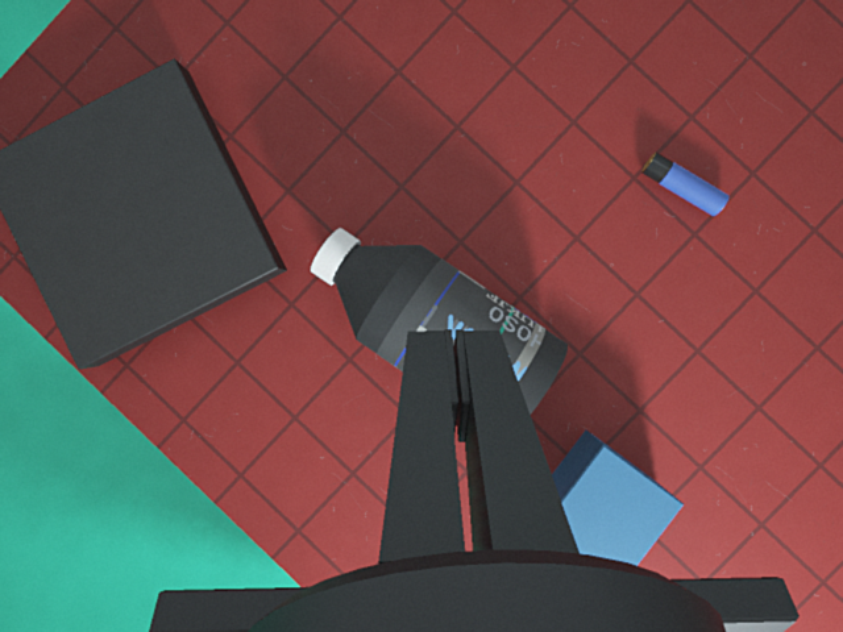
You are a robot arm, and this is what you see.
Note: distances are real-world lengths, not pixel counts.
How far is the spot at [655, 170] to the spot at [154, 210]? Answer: 296 millimeters.
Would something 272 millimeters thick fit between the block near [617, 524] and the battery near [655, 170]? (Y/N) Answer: N.
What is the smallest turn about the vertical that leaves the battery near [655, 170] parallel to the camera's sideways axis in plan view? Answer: 32°.
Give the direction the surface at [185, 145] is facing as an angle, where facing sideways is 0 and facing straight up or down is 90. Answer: 90°.
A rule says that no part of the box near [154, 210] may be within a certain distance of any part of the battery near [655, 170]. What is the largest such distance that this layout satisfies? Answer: 223 millimeters.
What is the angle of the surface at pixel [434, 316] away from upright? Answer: 83°.
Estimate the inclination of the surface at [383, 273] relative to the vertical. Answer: 52°.
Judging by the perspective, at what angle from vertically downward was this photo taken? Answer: 2°.
